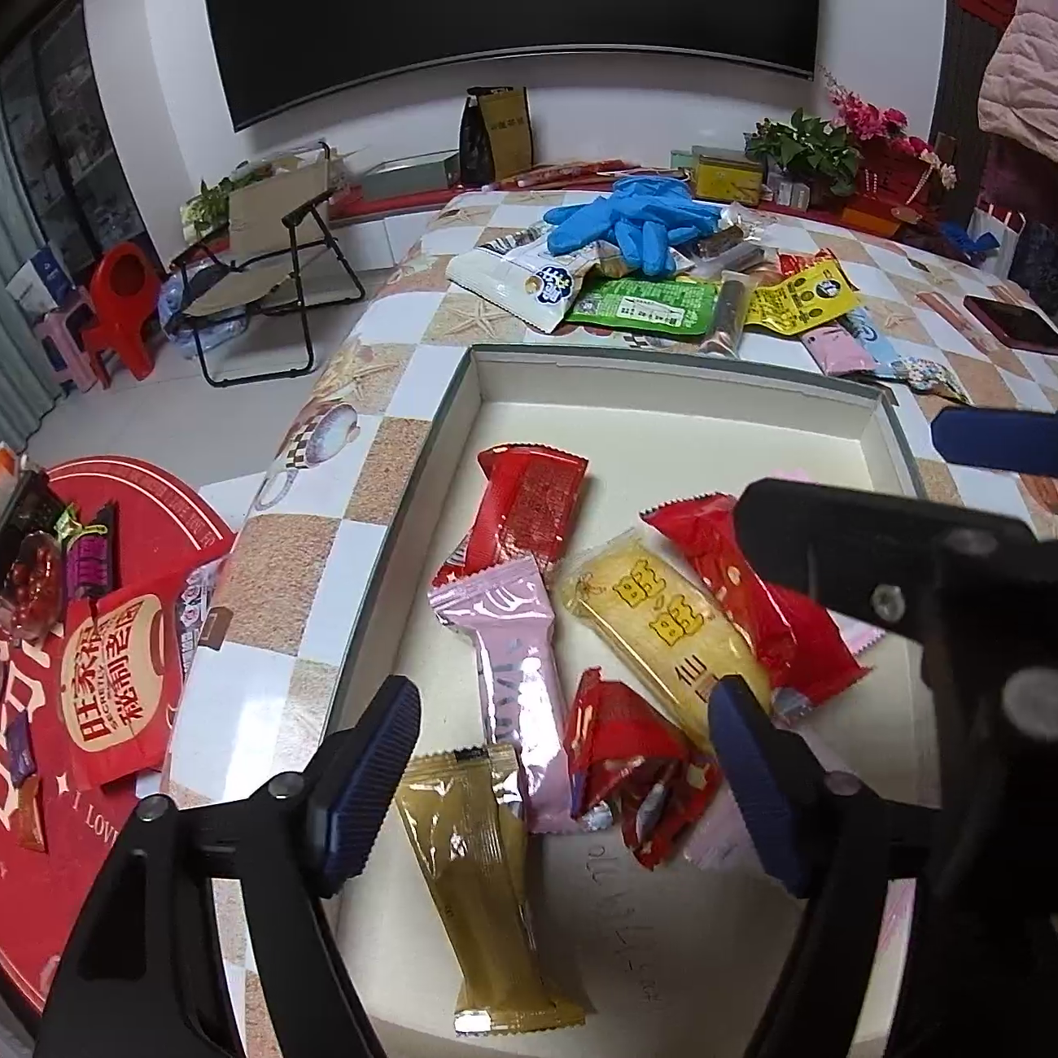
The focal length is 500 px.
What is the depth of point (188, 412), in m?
1.162
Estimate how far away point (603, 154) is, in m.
1.169
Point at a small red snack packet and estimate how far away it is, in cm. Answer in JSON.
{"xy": [794, 637], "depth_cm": 13.4}
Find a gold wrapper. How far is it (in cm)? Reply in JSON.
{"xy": [627, 592], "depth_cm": 16.6}
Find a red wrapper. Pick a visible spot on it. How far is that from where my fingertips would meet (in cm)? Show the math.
Where the fingertips would meet: pixel (563, 685), depth: about 13.1 cm
Red wrapper: pixel (532, 490), depth: about 18.5 cm
Forward = object depth - fingertip depth = 18.5 - 13.1 = 5.4 cm
Right of the fingertips: about -1.2 cm
Down from the fingertips: about -5.9 cm
Straight-line distance = sqrt(forward^2 + right^2 + down^2) = sqrt(5.4^2 + (-1.2)^2 + (-5.9)^2) = 8.1 cm
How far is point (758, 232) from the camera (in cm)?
36.7
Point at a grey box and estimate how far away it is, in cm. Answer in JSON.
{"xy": [433, 170], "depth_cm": 108.0}
